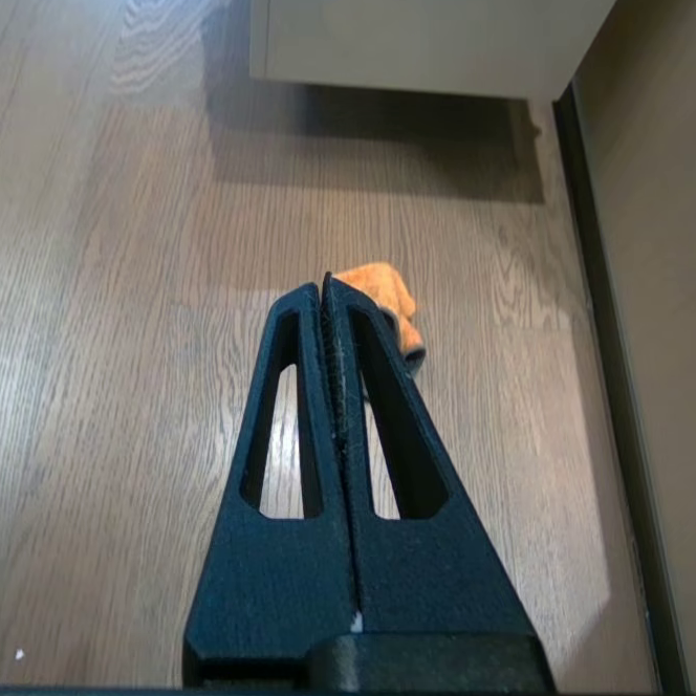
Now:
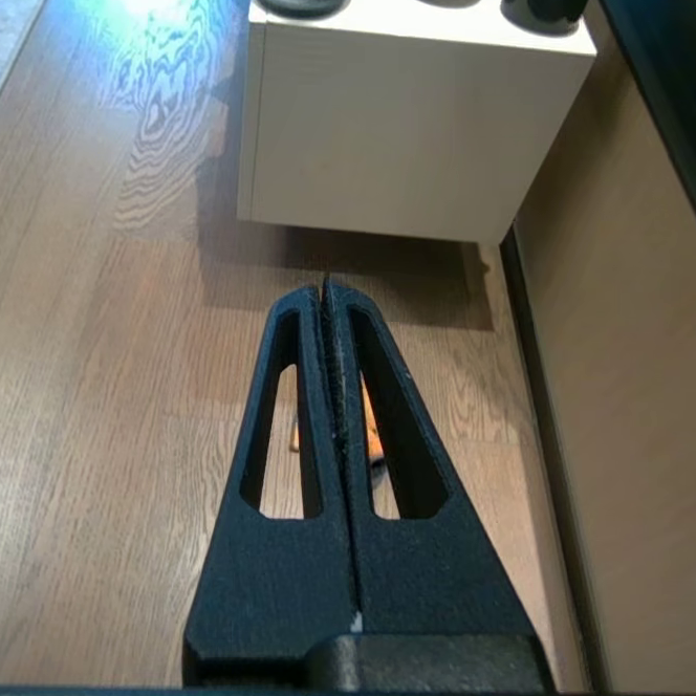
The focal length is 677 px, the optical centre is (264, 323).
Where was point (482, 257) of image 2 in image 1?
[533, 118]
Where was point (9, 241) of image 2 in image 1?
out of view
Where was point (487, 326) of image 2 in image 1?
[537, 198]
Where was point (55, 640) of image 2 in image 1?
[63, 550]
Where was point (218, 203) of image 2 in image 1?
[228, 62]
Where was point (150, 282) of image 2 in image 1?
[153, 155]
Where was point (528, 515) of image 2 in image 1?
[580, 409]
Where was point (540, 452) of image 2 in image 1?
[594, 340]
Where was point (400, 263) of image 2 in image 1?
[438, 128]
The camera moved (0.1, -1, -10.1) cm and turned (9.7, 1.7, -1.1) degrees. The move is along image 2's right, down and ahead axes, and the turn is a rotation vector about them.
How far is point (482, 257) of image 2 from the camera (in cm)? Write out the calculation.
In image 1: (533, 118)
Lens distortion: small
Without the rotation = (533, 118) rotated by (-9.7, -1.7, 1.1) degrees = (504, 244)
Disparity in x = 504 - 482 = 22 px
Pixels from centre = 504 - 264 = 240 px
Depth = (focal length · move right - pixels from centre · move ahead) / disparity = (677 · 0.1 - 240 · (-10.1)) / 22 = (67.7 - (-2424)) / 22 = 2491.7 / 22 = 113.3 cm
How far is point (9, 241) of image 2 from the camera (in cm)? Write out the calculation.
In image 1: out of view, so can't triangulate
Estimated depth ≈ 104.3 cm
